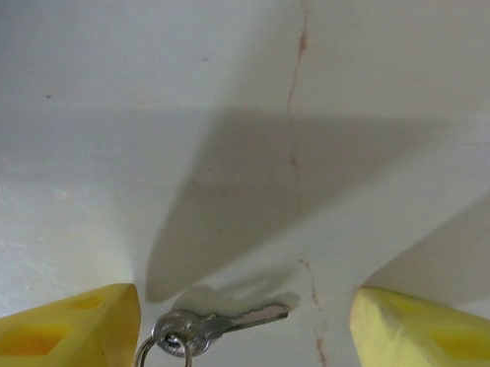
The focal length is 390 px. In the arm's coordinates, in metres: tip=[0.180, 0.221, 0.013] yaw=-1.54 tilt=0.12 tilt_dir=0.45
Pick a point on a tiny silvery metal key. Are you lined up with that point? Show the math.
Tiny silvery metal key: pixel (184, 333)
Where the gripper would land: (251, 304)
Offset right in the image ~ -0.016 m
Offset up in the image ~ -0.008 m
Image right, in the arm's axes = (cos(yaw), sin(yaw)) = (cos(-1.54), sin(-1.54)) = (0.031, -1.000)
Image up, in the arm's axes = (-sin(yaw), cos(yaw)) = (1.000, 0.031)
Move = offset right * image right + offset up * image up = -0.016 * (0.031, -1.000) + (-0.008) * (1.000, 0.031) = (-0.008, 0.016) m
Goal = tip + move = (0.180, 0.221) + (-0.008, 0.016) = (0.172, 0.237) m
Length of the move = sqrt((-0.008)**2 + 0.016**2) = 0.018 m
Lined up (within 0.02 m)? 0.018 < 0.02, so yes
